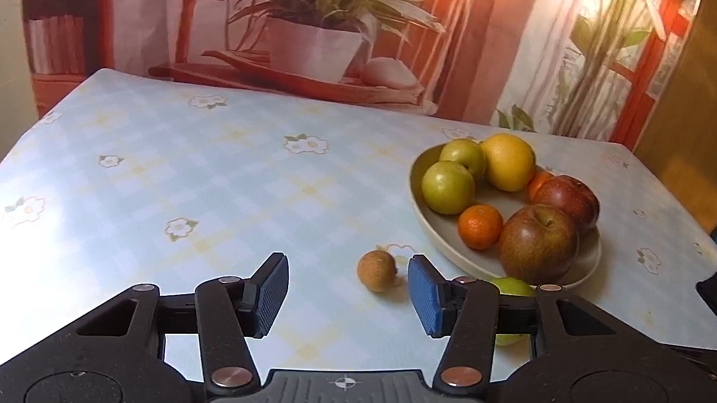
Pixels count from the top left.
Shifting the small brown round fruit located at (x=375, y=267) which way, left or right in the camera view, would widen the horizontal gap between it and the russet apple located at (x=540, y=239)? Left
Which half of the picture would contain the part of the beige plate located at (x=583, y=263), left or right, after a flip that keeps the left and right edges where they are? Right
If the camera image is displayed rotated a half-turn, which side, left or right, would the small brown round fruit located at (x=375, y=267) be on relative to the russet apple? Right
